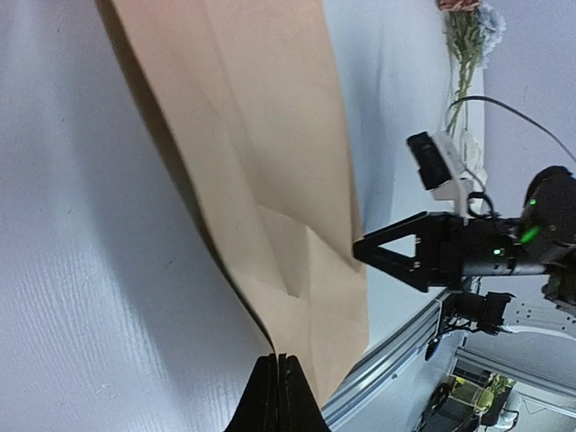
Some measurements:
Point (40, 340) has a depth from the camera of 5.4 in.
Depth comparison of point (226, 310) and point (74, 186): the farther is point (226, 310).
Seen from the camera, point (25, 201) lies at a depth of 5.0 in.
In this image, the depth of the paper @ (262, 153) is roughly 9.0 in.
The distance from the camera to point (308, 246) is 10.6 in.
